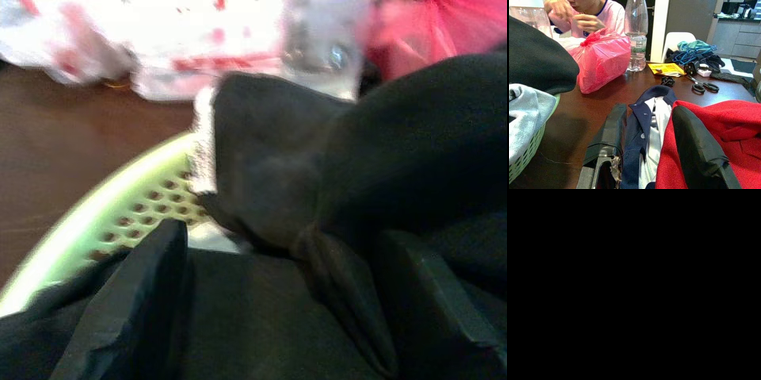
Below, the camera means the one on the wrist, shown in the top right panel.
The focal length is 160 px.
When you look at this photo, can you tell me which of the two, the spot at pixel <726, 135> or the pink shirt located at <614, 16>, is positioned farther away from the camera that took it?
The farther one is the pink shirt located at <614, 16>.
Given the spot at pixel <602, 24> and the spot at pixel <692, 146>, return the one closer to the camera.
Closer: the spot at pixel <692, 146>
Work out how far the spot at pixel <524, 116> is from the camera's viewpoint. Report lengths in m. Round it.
Roughly 0.14 meters.
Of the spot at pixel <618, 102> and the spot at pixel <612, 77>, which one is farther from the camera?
Looks like the spot at pixel <612, 77>.
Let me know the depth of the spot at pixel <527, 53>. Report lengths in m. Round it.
It's about 0.17 meters away.
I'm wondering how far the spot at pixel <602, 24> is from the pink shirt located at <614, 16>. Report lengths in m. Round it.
They're about 0.32 meters apart.
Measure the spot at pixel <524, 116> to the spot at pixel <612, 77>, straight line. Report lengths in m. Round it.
~0.32 meters
